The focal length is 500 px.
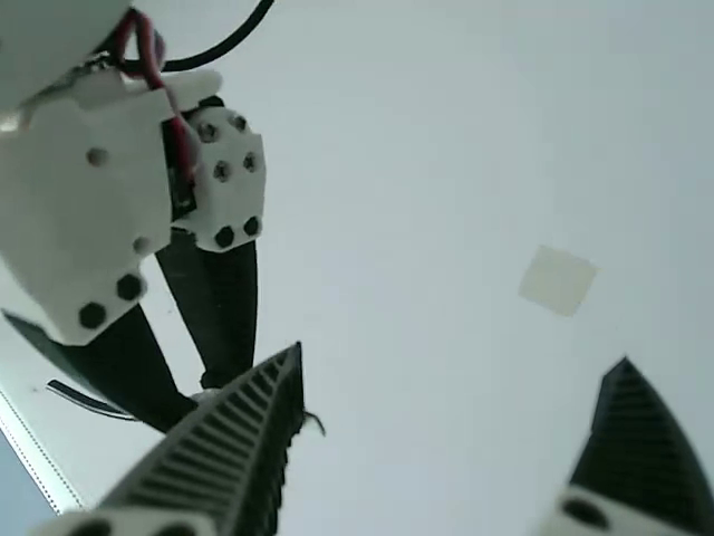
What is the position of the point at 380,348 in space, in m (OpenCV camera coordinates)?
(0.030, 0.089, 0.559)

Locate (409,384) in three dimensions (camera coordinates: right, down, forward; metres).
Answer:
(0.059, 0.122, 0.531)

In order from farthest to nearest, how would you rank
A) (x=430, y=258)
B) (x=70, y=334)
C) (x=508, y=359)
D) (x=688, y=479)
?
(x=430, y=258), (x=508, y=359), (x=70, y=334), (x=688, y=479)

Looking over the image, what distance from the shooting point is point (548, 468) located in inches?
17.44

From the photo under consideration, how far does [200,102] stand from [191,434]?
83 millimetres

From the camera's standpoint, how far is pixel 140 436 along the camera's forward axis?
651 millimetres

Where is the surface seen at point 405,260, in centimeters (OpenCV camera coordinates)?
(5.8, -0.9, 56.9)

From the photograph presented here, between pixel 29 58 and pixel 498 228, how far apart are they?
1.563ft

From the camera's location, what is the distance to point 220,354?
6.27 inches

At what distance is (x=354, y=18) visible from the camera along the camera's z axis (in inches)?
27.50

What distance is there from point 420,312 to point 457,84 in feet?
0.881

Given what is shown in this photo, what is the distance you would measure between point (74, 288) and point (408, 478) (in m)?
0.464

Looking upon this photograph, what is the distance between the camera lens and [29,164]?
0.098m

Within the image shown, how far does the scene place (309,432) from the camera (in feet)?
1.907

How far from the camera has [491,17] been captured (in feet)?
1.926

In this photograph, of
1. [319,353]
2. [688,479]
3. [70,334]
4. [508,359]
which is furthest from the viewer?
[319,353]

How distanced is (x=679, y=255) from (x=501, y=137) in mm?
209

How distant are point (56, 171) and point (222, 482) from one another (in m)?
0.069

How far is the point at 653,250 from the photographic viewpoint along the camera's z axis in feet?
1.456

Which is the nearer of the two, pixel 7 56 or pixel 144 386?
pixel 7 56

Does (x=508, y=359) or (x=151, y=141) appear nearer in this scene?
(x=151, y=141)

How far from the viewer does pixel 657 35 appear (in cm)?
48.9

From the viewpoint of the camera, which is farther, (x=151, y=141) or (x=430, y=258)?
(x=430, y=258)
